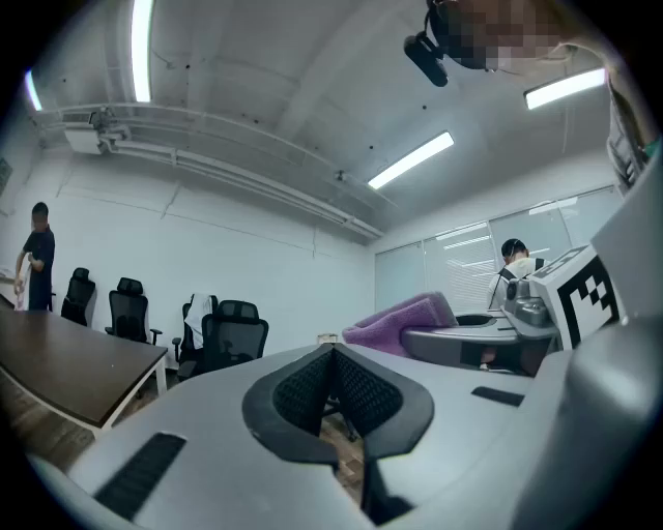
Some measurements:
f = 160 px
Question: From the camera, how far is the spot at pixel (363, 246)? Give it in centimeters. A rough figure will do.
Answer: roughly 358 cm

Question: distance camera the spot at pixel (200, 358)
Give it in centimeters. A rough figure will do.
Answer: roughly 132 cm

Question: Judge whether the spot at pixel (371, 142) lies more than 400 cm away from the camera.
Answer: nope

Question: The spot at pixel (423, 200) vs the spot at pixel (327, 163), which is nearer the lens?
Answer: the spot at pixel (327, 163)

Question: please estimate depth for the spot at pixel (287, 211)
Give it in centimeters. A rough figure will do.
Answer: roughly 273 cm

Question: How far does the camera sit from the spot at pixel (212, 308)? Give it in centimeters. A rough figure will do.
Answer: roughly 174 cm

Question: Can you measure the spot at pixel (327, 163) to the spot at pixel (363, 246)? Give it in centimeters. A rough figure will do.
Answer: roughly 211 cm

